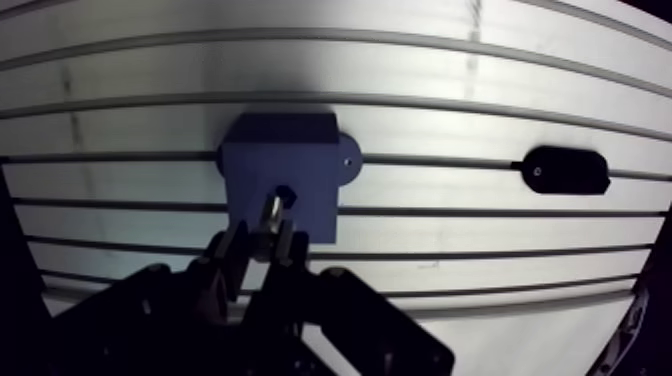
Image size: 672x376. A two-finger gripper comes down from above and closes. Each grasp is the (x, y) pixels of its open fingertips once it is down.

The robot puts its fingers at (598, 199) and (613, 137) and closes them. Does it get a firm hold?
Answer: No

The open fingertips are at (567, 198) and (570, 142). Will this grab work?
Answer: Yes

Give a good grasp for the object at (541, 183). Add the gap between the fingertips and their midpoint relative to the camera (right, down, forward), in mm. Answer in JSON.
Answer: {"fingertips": [[563, 198], [571, 143]], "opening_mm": 58, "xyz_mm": [224, -25, 314]}

